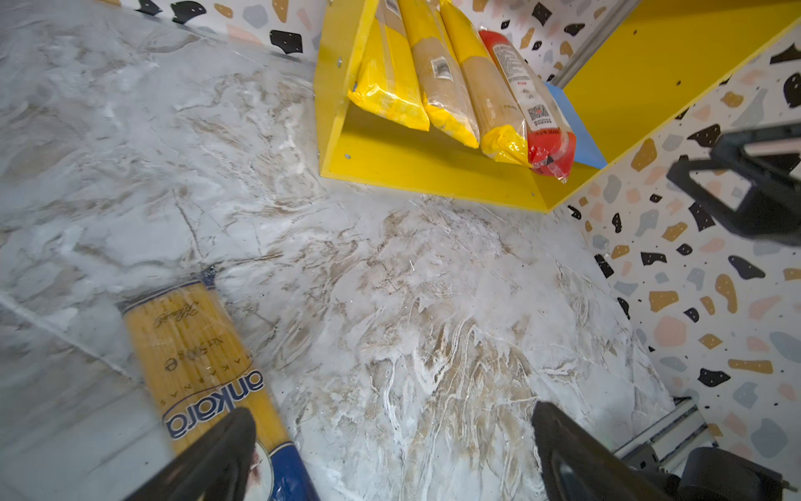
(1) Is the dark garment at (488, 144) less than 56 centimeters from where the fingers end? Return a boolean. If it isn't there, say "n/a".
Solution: n/a
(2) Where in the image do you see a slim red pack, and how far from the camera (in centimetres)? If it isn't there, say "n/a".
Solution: (533, 109), 38 centimeters
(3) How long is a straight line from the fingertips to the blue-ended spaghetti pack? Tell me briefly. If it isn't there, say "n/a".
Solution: From the fingertips, the distance to the blue-ended spaghetti pack comes to 23 centimeters.
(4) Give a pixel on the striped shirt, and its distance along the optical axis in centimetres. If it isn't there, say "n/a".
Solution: n/a
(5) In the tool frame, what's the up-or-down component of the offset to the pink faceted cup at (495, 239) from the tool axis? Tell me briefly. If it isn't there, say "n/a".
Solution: n/a
